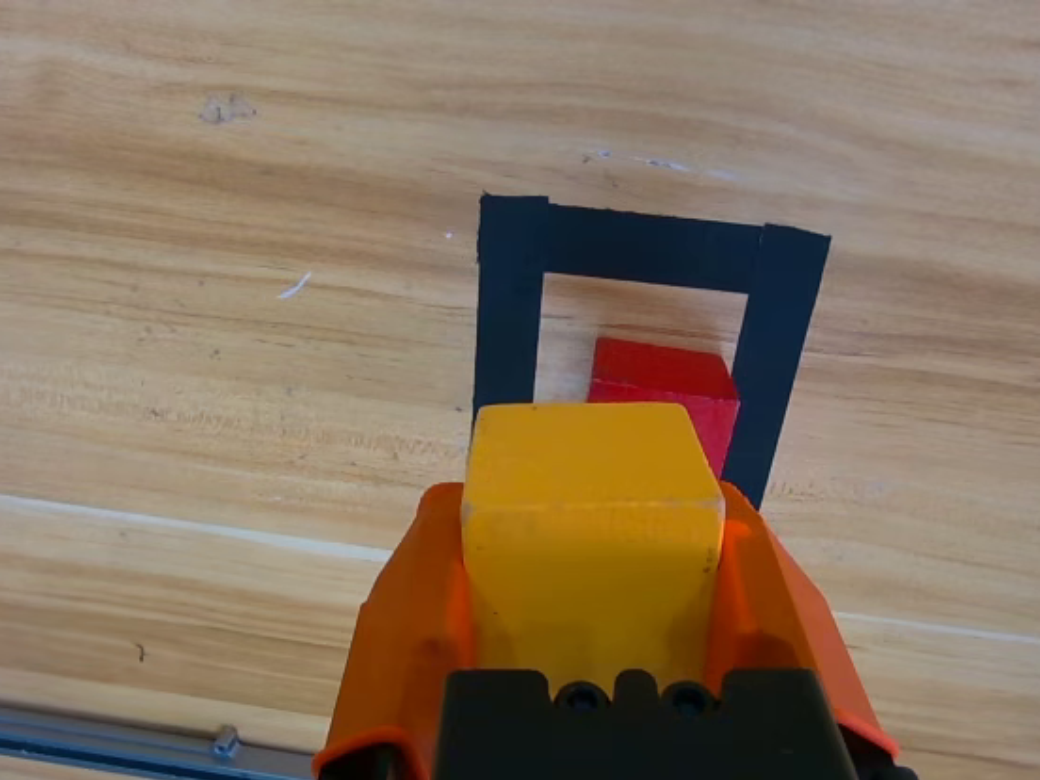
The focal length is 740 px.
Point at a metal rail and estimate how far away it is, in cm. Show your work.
Pixel: (81, 731)
Endpoints: (127, 773), (133, 722)
Apparent span = sqrt((133 - 127)**2 + (773 - 722)**2) = 51 px
Real span ~ 2.2 cm
Distance = focal length * real span / apparent span = 740 * 2.2 / 51 = 31.9 cm
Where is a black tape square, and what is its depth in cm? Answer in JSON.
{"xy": [509, 300], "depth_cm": 23.1}
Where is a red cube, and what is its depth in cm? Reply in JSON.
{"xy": [664, 385], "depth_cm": 19.9}
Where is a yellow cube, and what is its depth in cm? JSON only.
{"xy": [594, 530], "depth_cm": 11.6}
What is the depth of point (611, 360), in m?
0.21
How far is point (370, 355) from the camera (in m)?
0.24
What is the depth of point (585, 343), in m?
0.23
